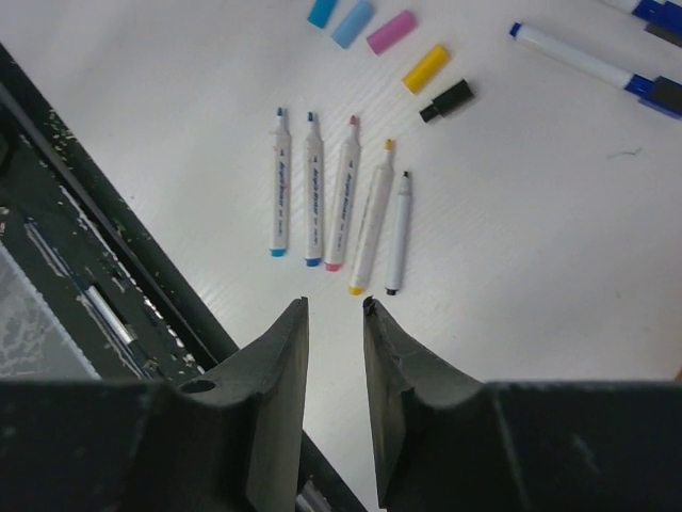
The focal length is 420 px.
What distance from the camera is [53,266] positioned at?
42.1 cm

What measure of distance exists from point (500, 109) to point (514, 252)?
3.55 inches

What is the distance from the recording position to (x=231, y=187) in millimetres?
336

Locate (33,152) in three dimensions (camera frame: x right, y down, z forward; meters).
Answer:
(-0.304, -0.104, 0.407)

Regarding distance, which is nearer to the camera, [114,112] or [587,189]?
[587,189]

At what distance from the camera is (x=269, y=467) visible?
0.205 feet

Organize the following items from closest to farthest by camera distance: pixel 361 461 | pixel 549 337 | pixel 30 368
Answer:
pixel 549 337 → pixel 361 461 → pixel 30 368

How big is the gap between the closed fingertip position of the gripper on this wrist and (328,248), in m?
0.16

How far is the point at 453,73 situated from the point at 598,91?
0.08 metres

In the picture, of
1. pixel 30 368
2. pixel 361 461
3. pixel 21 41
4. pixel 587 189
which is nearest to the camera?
pixel 587 189

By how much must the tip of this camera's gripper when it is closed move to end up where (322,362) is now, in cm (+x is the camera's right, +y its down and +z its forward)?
(-1.3, 6.7, 18.5)

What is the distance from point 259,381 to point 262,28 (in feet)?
0.98

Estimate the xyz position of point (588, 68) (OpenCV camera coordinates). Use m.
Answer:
(0.140, -0.106, 0.233)

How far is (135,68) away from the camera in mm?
351

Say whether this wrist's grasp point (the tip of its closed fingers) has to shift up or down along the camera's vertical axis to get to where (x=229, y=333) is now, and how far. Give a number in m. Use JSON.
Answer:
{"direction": "down", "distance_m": 0.049}

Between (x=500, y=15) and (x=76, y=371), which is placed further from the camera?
(x=76, y=371)

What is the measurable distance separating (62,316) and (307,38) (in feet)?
1.21

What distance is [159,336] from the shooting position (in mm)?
390

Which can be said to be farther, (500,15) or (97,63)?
(97,63)

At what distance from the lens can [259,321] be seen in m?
0.35

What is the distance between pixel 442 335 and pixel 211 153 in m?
0.23

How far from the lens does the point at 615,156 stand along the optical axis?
24.0cm

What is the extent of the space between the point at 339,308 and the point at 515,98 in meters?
0.19

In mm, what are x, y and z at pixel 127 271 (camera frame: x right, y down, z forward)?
(-202, 13, 391)

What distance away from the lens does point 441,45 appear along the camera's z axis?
263 millimetres

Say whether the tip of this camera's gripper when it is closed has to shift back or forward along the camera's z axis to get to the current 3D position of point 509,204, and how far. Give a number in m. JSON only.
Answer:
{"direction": "forward", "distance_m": 0.115}

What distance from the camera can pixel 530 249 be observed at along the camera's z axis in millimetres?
265
